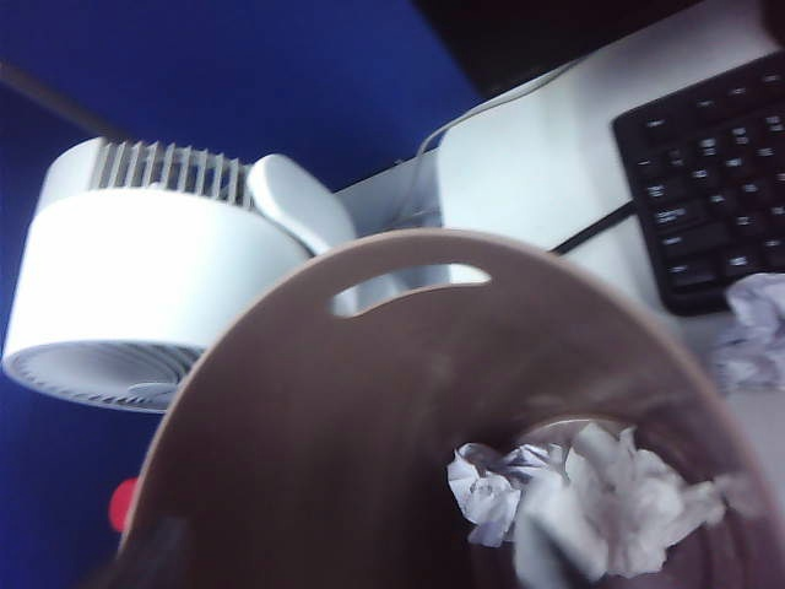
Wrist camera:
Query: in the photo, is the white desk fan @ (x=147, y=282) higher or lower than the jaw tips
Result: higher
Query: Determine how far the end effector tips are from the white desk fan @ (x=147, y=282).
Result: 265 millimetres
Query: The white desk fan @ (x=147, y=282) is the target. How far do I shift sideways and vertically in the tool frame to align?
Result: left by 138 millimetres / down by 68 millimetres
